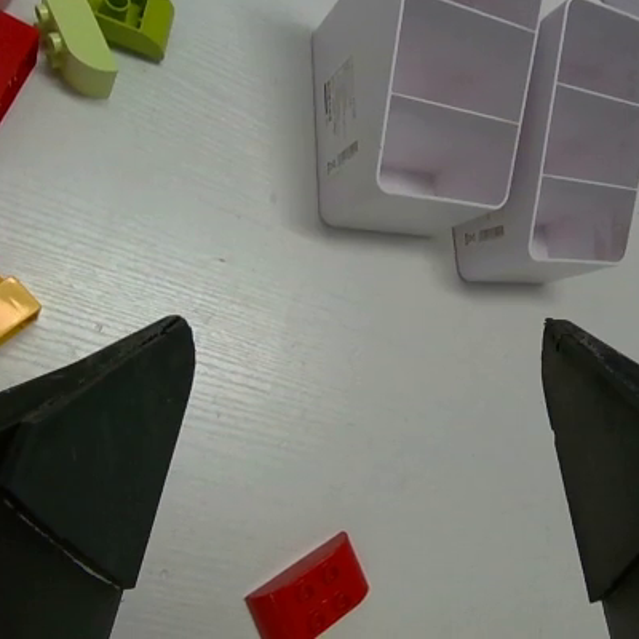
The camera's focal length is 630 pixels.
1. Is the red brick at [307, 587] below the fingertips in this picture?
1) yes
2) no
1
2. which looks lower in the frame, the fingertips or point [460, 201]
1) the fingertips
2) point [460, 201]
1
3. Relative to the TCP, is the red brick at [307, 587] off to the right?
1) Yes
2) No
2
